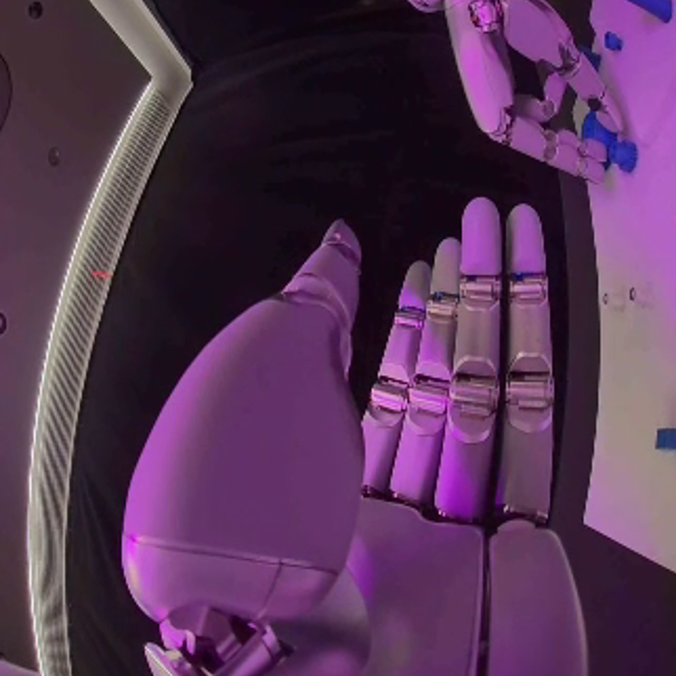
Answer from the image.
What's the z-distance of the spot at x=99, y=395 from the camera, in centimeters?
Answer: approx. 85.0cm
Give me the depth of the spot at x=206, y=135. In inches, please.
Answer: approx. 34.5in
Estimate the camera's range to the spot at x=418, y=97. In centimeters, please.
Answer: approx. 66.0cm
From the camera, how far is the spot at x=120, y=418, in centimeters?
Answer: approx. 79.5cm
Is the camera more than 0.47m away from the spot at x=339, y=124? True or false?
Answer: true
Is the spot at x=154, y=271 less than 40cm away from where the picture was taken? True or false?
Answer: false
